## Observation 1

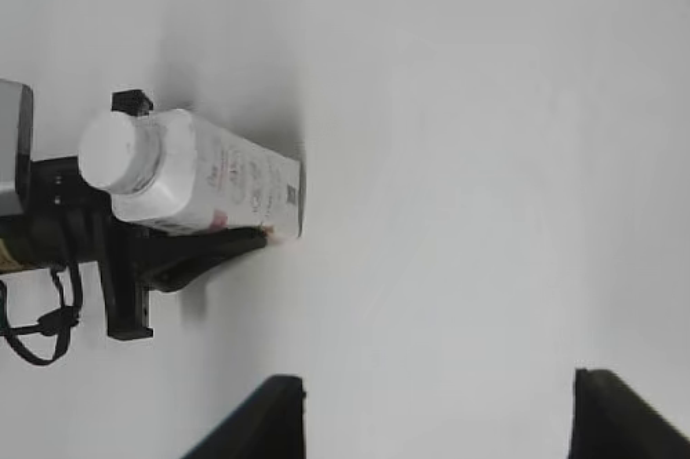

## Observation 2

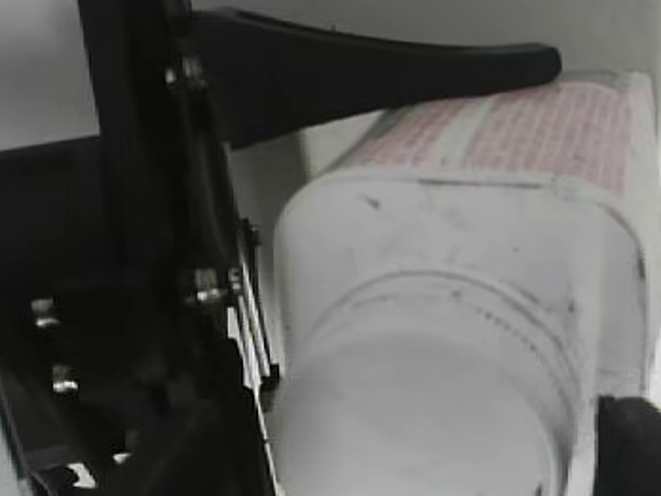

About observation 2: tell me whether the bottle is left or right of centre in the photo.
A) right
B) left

A

